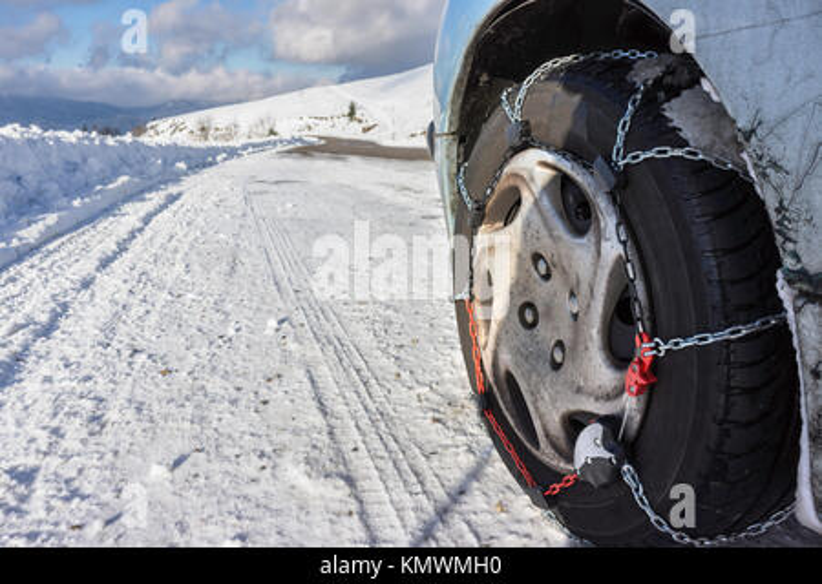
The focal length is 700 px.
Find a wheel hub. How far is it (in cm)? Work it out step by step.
Position in the image: (554, 303)
Edges: (539, 150), (569, 468)
Size in pixels = sqrt((569 - 539)^2 + (468 - 150)^2) = 319 px
Real size: about 45.2 cm
Distance = focal length * real size / size in pixels = 700 * 45.2 / 319 = 99.2 cm
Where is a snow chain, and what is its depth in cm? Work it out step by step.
Position in the image: (643, 338)
Edges: (559, 61), (676, 542)
Size in pixels = sqrt((676 - 559)^2 + (542 - 61)^2) = 495 px
Real size: about 58.3 cm
Distance = focal length * real size / size in pixels = 700 * 58.3 / 495 = 82.4 cm
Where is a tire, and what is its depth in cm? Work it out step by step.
Position in the image: (687, 296)
Edges: (607, 62), (727, 533)
Size in pixels = sqrt((727 - 607)^2 + (533 - 62)^2) = 486 px
Real size: about 54.2 cm
Distance = focal length * real size / size in pixels = 700 * 54.2 / 486 = 78.1 cm
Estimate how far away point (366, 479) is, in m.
1.172
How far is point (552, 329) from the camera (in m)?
0.986
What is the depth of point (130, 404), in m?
1.397
